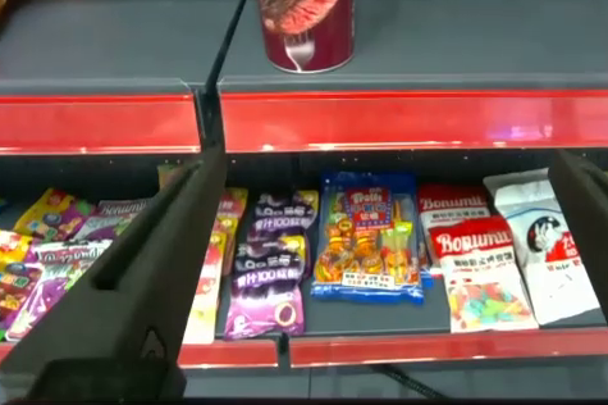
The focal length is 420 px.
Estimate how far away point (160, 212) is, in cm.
9.7
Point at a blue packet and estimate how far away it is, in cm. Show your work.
Position in the image: (366, 265)
Edges: (320, 236), (416, 238)
Span in the image = √((416 − 320)² + (238 − 236)²) = 96 px
Physical span ≈ 14.9 cm
Depth = focal length × physical span / span in the image = 420 × 14.9 / 96 = 65.2 cm
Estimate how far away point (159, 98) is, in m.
0.282
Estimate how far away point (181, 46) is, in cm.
31.9
